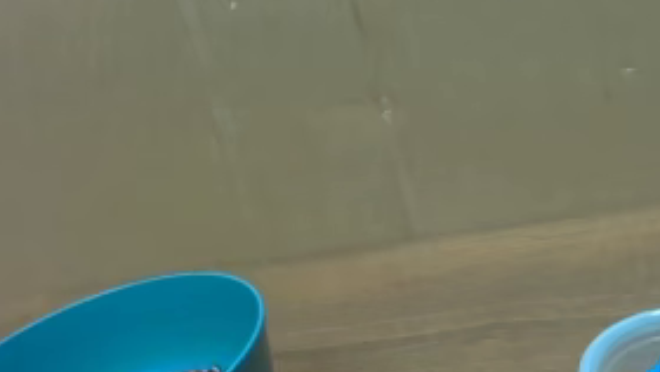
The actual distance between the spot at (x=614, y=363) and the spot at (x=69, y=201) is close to 56.3 cm.
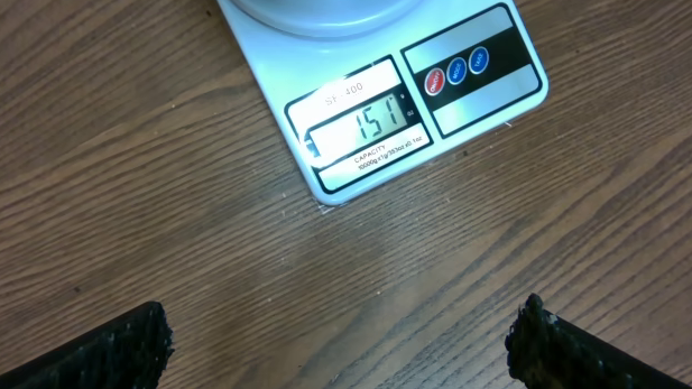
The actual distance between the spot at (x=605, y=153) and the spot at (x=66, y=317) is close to 33.6 cm.
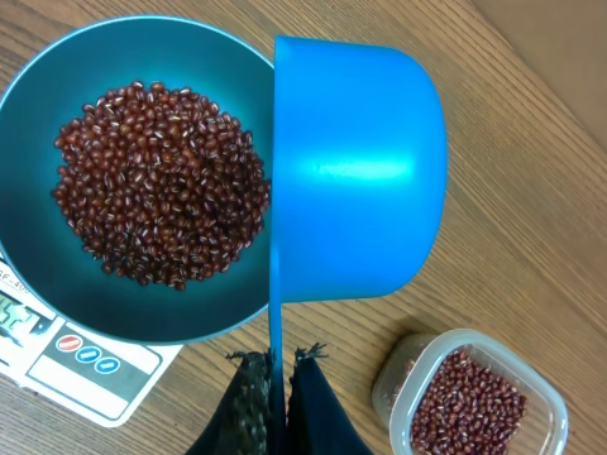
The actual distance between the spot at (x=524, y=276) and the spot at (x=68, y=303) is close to 40.9 cm.
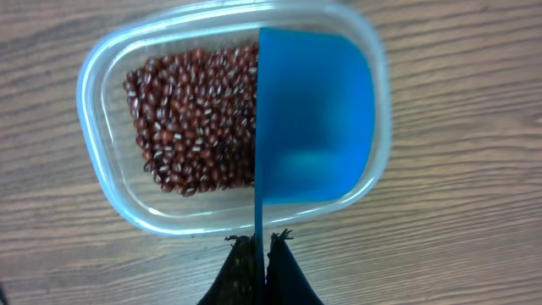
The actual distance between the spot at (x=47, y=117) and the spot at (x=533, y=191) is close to 41.6 cm.
